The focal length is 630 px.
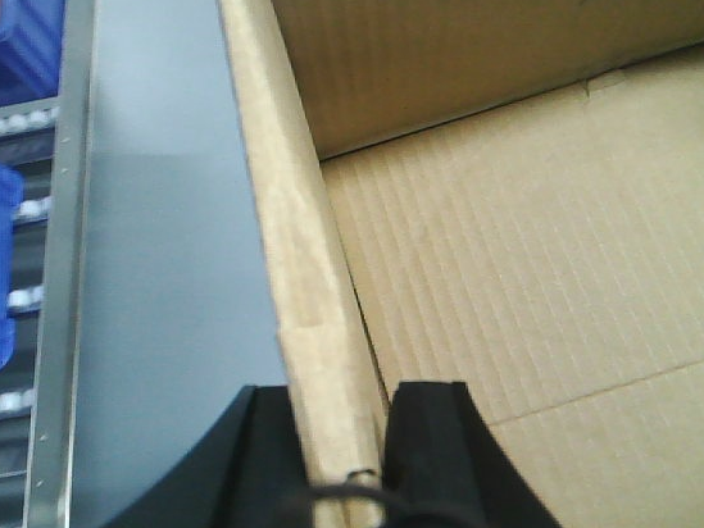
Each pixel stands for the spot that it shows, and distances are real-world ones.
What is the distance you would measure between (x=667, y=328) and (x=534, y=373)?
6.5cm

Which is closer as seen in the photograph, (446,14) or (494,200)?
(446,14)

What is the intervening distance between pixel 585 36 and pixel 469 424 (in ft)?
0.862

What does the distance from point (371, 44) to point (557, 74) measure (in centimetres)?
11.6

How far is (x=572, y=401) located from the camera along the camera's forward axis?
0.938ft

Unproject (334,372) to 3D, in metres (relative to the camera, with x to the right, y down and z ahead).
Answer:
(-0.003, 0.016, 0.096)

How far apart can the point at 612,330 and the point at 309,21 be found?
19.1 cm

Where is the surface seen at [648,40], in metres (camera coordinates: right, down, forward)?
(0.149, -0.113, 0.321)

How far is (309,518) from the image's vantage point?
0.086 m

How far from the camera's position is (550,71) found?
0.322 metres

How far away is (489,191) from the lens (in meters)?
0.322

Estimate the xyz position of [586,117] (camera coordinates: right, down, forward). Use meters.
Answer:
(0.123, -0.077, 0.334)

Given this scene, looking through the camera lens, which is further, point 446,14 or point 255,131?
point 446,14

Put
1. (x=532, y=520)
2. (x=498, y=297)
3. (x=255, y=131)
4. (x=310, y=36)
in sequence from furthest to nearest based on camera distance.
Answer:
1. (x=498, y=297)
2. (x=310, y=36)
3. (x=255, y=131)
4. (x=532, y=520)

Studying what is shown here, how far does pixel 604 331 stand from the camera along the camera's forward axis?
296mm

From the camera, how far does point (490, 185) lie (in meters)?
0.323

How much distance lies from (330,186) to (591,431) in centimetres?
16.8

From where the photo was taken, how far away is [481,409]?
0.282 m

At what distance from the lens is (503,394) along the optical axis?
0.287 meters

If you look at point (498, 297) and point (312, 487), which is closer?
point (312, 487)

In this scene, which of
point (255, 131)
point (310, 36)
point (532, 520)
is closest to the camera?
point (532, 520)

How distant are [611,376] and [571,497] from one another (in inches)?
2.21

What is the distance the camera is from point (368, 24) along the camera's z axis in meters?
0.255
